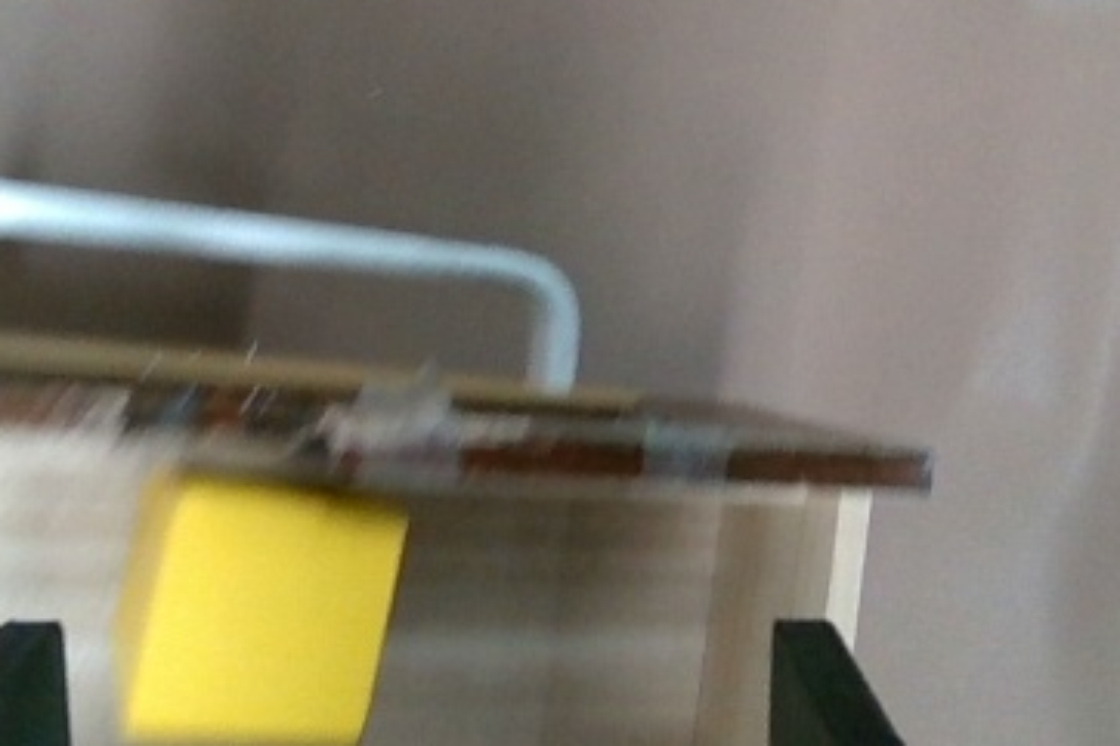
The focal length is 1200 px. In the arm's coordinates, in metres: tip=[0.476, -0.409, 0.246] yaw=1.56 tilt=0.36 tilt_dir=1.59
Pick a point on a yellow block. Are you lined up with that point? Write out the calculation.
Yellow block: pixel (261, 586)
Going straight down, the gripper lands at: (295, 488)
Gap right in the image ≈ -0.008 m
Gap up in the image ≈ -0.020 m
Image right, in the arm's axes = (cos(yaw), sin(yaw)) = (cos(1.56), sin(1.56)) = (0.011, 1.000)
Image up, in the arm's axes = (-sin(yaw), cos(yaw)) = (-1.000, 0.011)
Move = gap right × image right + gap up × image up = -0.008 × (0.011, 1.000) + (-0.020) × (-1.000, 0.011) = (0.020, -0.008) m
Goal = tip + move = (0.476, -0.409) + (0.020, -0.008) = (0.496, -0.417) m
Distance to move = √(0.020² + (-0.008)²) = 0.022 m
Lined up (within 0.02 m)? 0.022 ≥ 0.02, so no
